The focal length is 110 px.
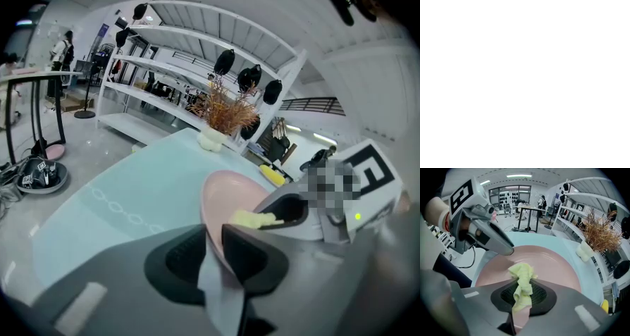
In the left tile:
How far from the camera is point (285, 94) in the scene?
1.14m

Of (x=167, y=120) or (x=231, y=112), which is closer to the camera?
(x=231, y=112)

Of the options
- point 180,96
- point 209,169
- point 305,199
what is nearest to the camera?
point 305,199

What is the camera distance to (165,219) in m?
0.12

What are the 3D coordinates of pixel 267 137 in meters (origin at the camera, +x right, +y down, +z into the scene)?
(2.555, -1.369, 4.302)

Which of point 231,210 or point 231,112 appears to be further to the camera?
point 231,112

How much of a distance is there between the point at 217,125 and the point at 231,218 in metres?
0.30

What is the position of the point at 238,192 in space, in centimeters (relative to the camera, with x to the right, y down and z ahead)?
(6.5, 5.7, 23.7)

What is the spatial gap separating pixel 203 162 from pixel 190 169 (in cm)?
6.8

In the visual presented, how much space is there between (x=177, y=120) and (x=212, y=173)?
2.32 m

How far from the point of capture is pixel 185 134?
400mm

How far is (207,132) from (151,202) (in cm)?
29.3

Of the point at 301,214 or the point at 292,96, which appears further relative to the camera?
the point at 292,96

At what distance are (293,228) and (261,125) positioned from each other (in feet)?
5.23

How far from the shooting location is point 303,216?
0.319 ft

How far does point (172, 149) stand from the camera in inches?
10.47

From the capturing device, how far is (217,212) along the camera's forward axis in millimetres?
163

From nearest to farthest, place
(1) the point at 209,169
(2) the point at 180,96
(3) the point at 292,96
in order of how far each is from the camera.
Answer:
(1) the point at 209,169, (2) the point at 180,96, (3) the point at 292,96

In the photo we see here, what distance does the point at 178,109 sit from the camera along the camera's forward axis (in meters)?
1.09

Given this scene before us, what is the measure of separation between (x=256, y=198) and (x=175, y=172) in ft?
0.66

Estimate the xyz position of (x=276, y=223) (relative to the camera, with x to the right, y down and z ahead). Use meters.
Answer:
(0.096, 0.080, 0.127)

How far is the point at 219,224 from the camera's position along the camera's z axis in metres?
0.14

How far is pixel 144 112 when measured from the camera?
1.59m
